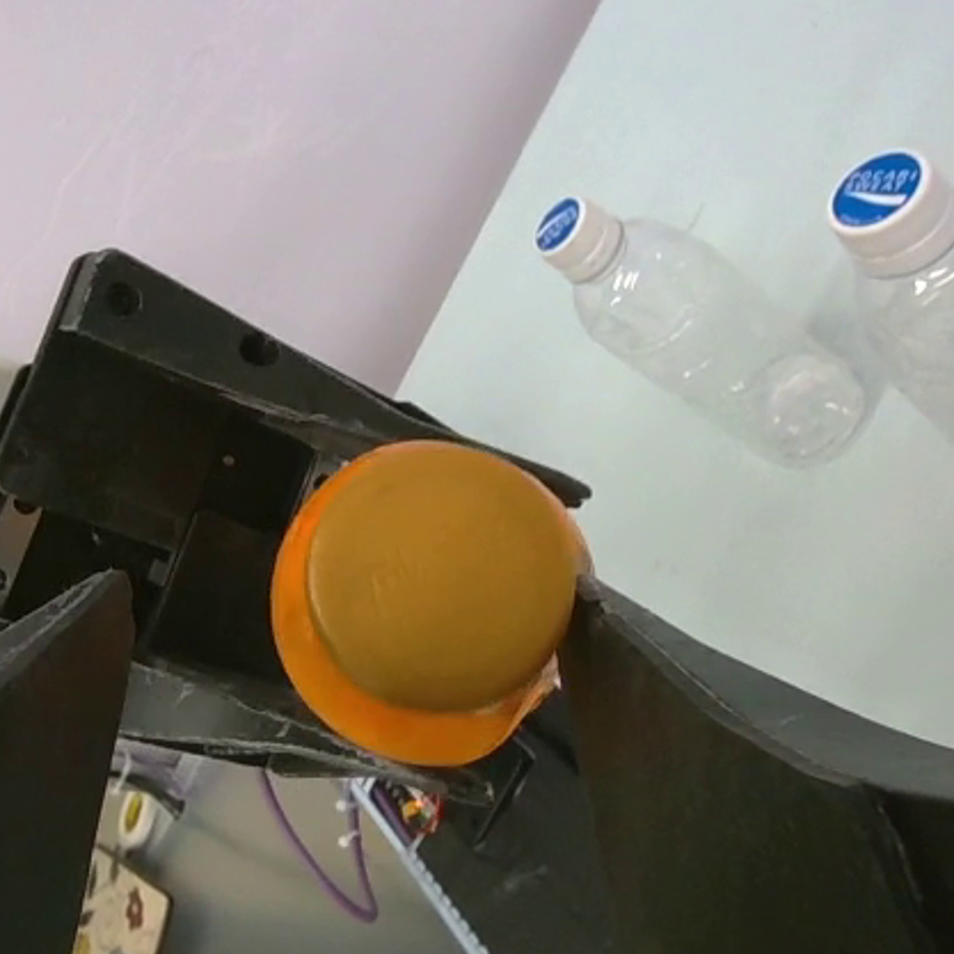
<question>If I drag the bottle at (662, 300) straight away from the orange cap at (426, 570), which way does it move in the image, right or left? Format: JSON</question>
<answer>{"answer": "right"}</answer>
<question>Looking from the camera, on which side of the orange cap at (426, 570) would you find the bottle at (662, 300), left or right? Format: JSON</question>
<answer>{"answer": "right"}</answer>
